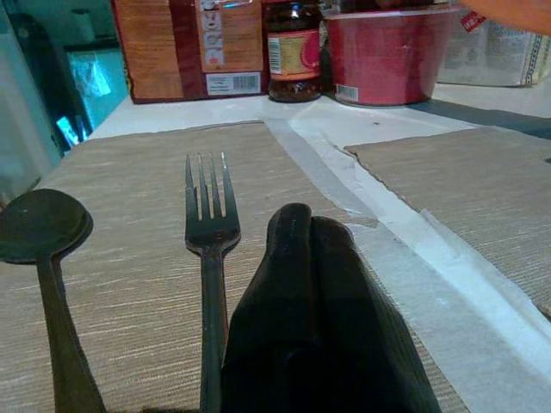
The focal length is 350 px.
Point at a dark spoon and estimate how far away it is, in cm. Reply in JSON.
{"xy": [45, 224], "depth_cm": 16.3}
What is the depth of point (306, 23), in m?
0.353
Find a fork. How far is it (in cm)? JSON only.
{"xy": [213, 232], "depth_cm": 15.9}
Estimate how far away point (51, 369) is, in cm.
10.4
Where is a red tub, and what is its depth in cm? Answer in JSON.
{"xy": [387, 53], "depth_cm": 32.1}
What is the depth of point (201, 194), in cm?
19.6
